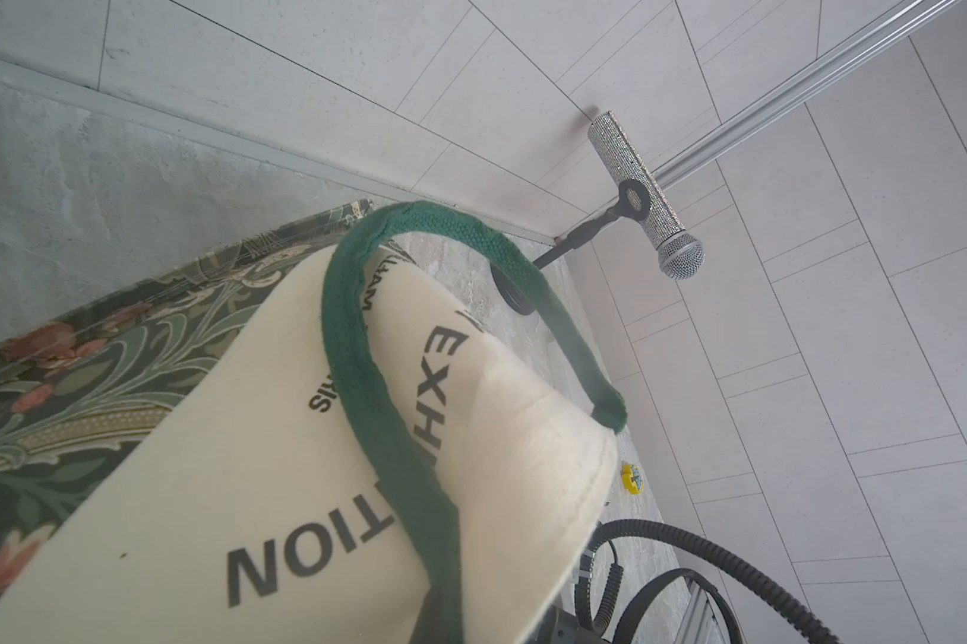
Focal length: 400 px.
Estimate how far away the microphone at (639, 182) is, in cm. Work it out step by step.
True span ≈ 23.5 cm
Edges: (602, 114), (691, 276)
Apparent span = √((691 - 602)² + (276 - 114)²) = 185 px
Depth = focal length × true span / apparent span = 400 × 23.5 / 185 = 50.8 cm
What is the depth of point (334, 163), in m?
0.447
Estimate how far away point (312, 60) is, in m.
0.344
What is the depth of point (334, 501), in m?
0.112
